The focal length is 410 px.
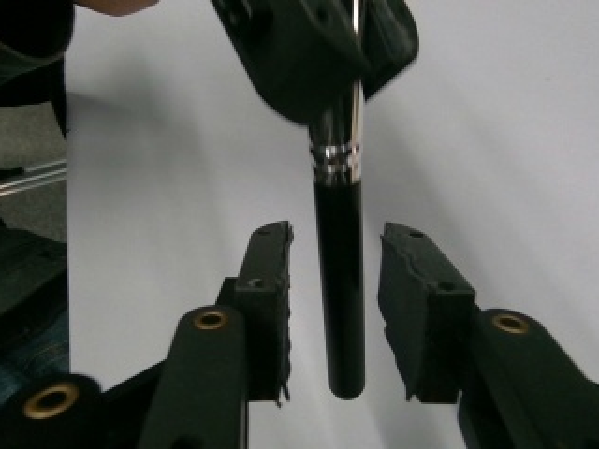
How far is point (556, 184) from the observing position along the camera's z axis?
211mm

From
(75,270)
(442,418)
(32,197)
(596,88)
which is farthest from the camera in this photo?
(32,197)

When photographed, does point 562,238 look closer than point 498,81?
Yes

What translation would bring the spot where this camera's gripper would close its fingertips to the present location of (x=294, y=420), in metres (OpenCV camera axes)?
(-0.009, 0.069, 0.048)

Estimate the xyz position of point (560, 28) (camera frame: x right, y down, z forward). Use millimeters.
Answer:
(182, -136, 283)

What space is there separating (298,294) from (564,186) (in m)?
0.149

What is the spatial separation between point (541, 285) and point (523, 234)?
0.087ft

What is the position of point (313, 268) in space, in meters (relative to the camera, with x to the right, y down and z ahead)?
(0.007, 0.021, 0.197)

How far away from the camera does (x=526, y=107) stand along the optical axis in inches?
9.60

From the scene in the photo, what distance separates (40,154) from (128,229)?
111.9 cm

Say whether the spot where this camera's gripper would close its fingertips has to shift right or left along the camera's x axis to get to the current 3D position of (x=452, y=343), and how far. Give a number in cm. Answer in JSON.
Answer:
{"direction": "right", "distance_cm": 1.9}

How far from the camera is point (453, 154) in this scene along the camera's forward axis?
0.750 ft

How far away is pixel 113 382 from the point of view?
0.174 meters

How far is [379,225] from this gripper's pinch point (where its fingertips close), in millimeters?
101

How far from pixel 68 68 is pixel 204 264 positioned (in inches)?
8.57

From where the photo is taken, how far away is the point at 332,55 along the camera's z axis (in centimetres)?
6.2

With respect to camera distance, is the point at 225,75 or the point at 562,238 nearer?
the point at 562,238

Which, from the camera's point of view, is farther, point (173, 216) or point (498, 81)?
point (498, 81)

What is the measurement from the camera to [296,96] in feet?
0.209

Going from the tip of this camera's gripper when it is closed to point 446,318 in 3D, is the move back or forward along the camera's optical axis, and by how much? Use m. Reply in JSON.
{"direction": "back", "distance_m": 0.042}

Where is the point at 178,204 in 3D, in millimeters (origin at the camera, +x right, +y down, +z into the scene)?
(-67, -11, 226)

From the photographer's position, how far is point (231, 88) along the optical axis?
0.912 ft

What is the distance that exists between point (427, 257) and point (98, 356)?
16.2cm

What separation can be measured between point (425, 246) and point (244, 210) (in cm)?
14.4

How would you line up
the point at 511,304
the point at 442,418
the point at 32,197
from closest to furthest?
1. the point at 442,418
2. the point at 511,304
3. the point at 32,197

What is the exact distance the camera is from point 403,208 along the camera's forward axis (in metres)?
0.212

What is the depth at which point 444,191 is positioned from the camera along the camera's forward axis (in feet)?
0.705
